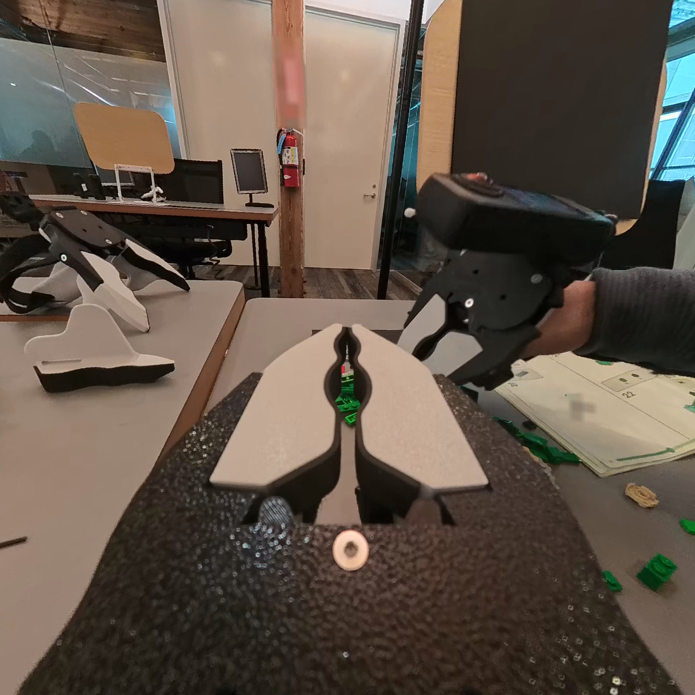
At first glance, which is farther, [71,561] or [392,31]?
[392,31]

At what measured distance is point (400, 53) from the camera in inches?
116.72

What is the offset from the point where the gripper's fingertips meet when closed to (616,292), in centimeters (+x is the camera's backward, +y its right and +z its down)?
(-5.8, 18.6, -2.9)

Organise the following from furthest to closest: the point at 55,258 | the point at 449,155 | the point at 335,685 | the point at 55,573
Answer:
the point at 449,155
the point at 55,258
the point at 55,573
the point at 335,685

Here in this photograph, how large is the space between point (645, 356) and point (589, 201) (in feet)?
0.932

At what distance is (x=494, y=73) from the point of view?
0.335m

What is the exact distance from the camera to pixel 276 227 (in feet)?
11.448

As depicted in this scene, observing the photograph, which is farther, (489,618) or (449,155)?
(449,155)

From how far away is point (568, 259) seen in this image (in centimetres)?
17.1

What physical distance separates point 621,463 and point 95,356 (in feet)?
1.330

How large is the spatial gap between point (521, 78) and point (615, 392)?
370 mm

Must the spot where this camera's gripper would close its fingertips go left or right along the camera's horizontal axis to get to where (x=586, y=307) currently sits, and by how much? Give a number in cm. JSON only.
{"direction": "right", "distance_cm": 16.8}

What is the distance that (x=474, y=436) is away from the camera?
7.5cm

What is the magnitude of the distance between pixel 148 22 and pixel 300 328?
4.020 meters

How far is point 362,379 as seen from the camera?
0.098 meters

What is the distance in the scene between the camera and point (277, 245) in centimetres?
360.2

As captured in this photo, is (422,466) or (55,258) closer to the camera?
(422,466)

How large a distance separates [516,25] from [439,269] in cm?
336.6

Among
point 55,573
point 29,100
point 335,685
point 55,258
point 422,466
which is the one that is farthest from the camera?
point 29,100

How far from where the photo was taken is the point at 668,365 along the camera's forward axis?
0.685 ft

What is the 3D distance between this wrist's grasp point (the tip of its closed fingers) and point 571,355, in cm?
34.8

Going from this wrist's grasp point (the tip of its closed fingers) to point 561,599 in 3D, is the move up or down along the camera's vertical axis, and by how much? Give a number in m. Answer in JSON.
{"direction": "down", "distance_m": 0.047}

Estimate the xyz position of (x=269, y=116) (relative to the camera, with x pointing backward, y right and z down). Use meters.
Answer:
(-3.047, -0.819, -2.419)

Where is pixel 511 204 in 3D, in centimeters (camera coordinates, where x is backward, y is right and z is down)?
(-13.3, 7.5, -6.5)

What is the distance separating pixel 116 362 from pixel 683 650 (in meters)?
0.354

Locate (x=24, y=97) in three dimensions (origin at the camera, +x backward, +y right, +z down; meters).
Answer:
(-2.702, -2.990, -2.316)

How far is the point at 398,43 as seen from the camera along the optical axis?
2921 mm
